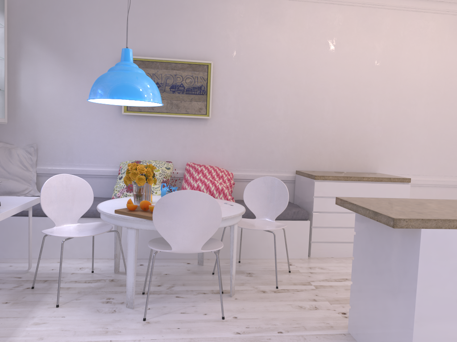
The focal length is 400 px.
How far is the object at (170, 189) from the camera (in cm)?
326.4
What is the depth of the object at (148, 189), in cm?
316.9
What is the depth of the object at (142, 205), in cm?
268.6
